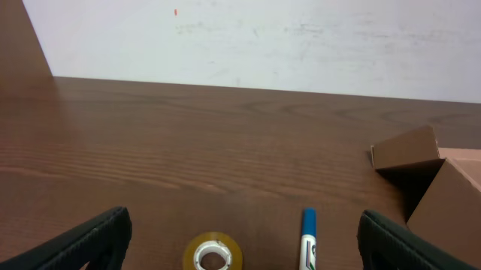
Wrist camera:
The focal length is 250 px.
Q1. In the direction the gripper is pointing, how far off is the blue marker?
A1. 10.6 cm ahead.

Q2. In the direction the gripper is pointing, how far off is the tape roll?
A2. 9.8 cm ahead.

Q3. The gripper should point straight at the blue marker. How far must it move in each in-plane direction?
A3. Go 6.8 cm to the right and 13.3 cm down.

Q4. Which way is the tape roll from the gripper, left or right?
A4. Pretty sure it's left.

